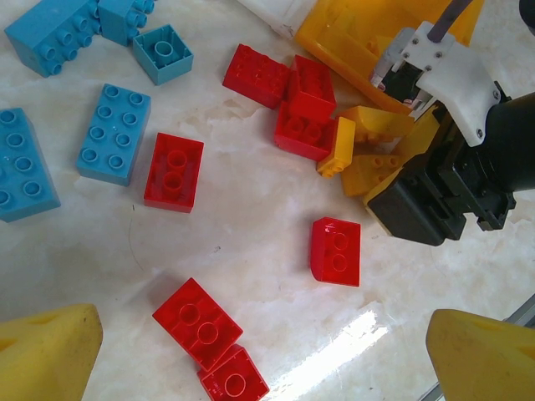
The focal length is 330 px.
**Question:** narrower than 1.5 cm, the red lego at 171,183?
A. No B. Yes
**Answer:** A

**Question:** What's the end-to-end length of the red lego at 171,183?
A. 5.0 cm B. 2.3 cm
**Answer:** A

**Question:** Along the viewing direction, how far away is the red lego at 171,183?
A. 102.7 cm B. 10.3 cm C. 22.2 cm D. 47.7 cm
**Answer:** C

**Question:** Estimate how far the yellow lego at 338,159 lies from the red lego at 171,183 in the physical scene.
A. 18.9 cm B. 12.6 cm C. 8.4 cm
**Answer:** B

